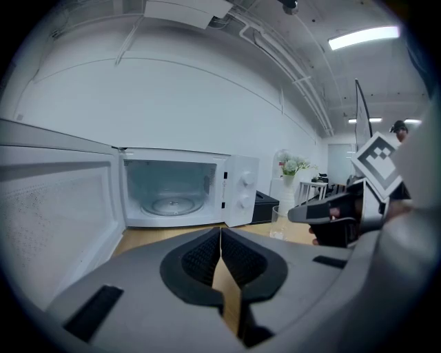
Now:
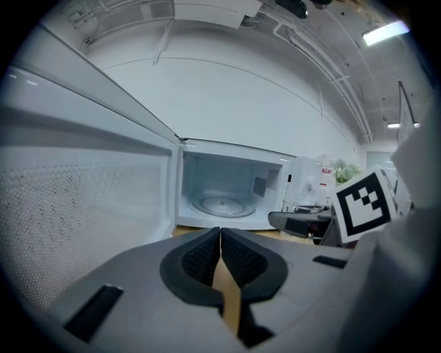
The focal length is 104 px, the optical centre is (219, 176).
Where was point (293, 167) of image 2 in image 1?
[227, 165]
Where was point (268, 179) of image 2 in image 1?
[210, 177]
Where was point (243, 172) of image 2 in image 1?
[194, 171]
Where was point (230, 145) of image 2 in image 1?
[163, 150]
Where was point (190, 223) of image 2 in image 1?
[139, 224]
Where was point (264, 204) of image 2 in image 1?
[210, 200]
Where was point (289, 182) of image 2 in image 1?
[225, 179]
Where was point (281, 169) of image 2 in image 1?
[216, 167]
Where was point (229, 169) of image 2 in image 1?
[180, 170]
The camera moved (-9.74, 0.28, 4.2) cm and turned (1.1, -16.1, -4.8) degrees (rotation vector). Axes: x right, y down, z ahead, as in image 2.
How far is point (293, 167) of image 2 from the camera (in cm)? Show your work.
Match in image 1: (227, 165)
Lens distortion: too large to triangulate
Estimated depth ≈ 27.3 cm
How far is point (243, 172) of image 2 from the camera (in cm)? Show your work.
Match in image 1: (194, 171)
Lens distortion: small
Without the rotation = (194, 171) rotated by (-1.1, 16.1, 4.8) degrees = (224, 172)
Parallax in x = 224 - 243 = -19 px
Pixels from centre = 224 - 219 = 5 px
Depth = (focal length * move right - pixels from centre * move ahead) / parallax = (104 * (-9.74) - 5 * 4.2) / (-19) = (-1012.96 - 21) / (-19) = -1033.96 / (-19) = 54.4 cm
